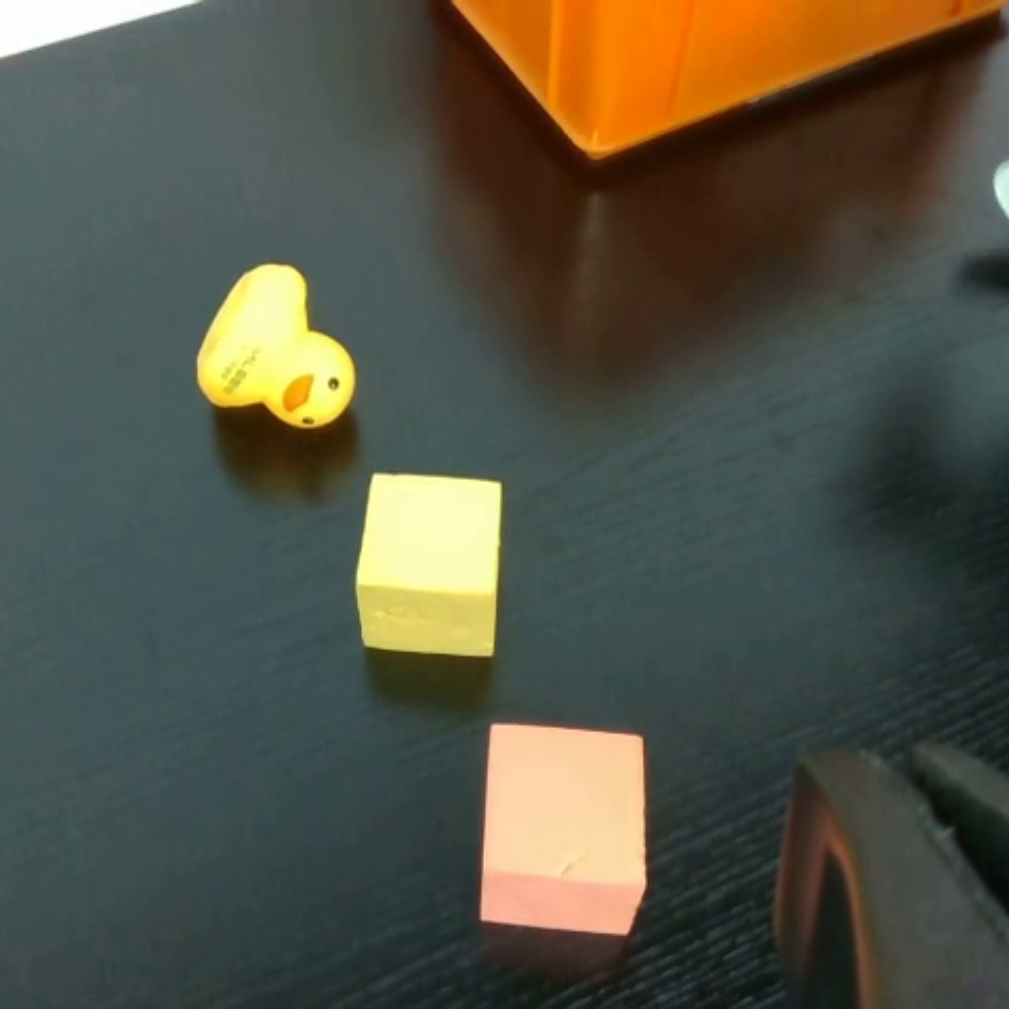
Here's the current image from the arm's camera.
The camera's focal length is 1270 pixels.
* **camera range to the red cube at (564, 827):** 29.9 centimeters
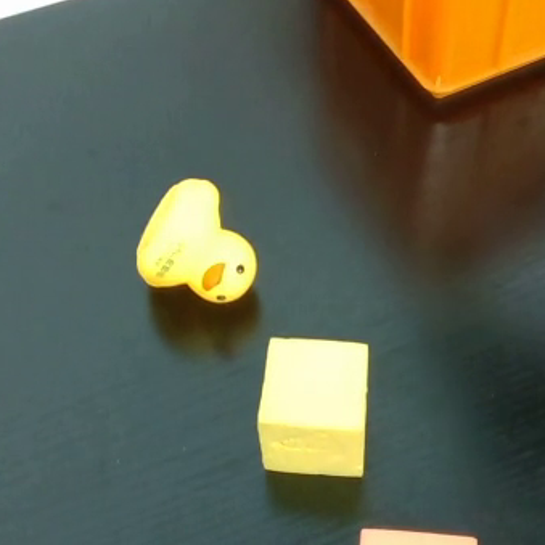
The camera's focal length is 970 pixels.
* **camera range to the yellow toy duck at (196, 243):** 39.7 centimeters
